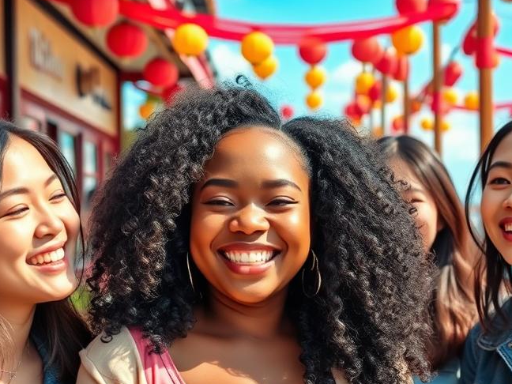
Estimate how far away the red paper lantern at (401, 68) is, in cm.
931.2
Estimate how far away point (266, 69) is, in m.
6.988
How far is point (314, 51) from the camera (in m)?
6.145
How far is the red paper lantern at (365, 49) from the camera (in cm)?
698.4
